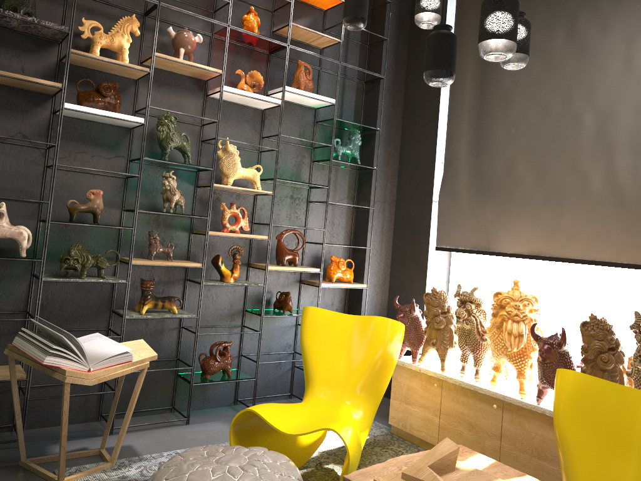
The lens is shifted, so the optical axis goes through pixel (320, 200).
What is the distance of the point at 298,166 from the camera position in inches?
179

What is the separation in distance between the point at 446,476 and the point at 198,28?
3273mm

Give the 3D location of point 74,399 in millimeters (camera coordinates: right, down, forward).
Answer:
(-1571, 1272, 3532)

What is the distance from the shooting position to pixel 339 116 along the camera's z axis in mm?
4802

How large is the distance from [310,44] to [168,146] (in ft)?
5.30

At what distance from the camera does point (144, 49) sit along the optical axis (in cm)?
380

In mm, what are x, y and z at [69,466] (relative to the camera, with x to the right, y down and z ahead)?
(-1334, 1410, 2938)

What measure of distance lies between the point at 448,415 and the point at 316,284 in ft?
4.70

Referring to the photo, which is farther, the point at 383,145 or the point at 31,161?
the point at 383,145

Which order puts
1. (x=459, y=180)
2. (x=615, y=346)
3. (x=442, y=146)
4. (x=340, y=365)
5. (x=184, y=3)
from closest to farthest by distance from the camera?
(x=615, y=346) → (x=340, y=365) → (x=184, y=3) → (x=459, y=180) → (x=442, y=146)

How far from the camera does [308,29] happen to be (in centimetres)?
428

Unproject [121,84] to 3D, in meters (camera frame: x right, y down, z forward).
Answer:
(-1.33, -0.78, 3.71)

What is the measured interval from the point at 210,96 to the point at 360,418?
2441 mm

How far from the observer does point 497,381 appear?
345 centimetres

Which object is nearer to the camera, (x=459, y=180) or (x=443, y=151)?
(x=459, y=180)

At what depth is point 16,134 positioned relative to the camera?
3343 millimetres

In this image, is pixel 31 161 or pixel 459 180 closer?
pixel 31 161

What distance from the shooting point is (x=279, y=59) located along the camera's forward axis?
444cm

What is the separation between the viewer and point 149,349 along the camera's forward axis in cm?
319

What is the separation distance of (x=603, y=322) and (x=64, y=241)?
314 centimetres

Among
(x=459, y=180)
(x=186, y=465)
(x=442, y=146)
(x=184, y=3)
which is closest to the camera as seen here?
(x=186, y=465)

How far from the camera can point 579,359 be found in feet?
12.3

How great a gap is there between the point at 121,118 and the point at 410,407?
2.67 meters
